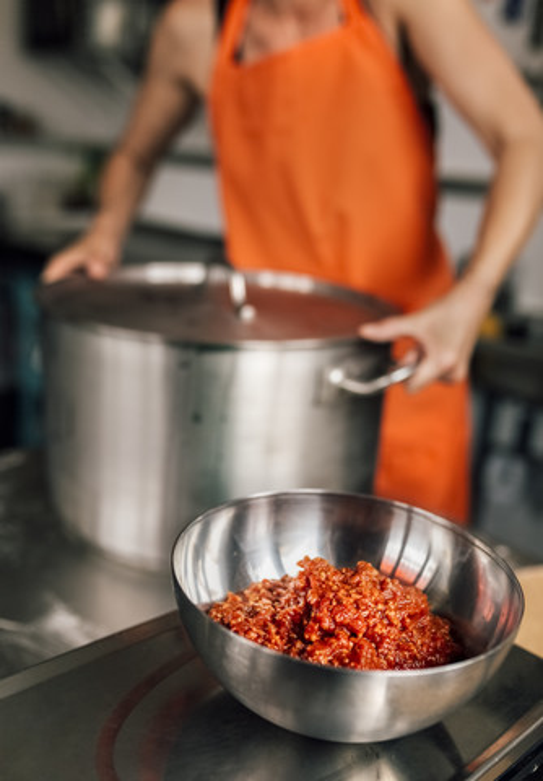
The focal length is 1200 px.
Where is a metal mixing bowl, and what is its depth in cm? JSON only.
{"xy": [345, 542], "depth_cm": 104.0}
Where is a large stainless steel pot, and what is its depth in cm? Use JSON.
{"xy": [204, 397], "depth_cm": 114.8}
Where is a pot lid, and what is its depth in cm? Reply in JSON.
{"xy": [213, 305], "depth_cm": 132.8}
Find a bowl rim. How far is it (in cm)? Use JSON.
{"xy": [379, 501], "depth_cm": 102.9}
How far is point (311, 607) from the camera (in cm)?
94.4
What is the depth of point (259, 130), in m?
1.780
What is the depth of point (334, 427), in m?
1.213
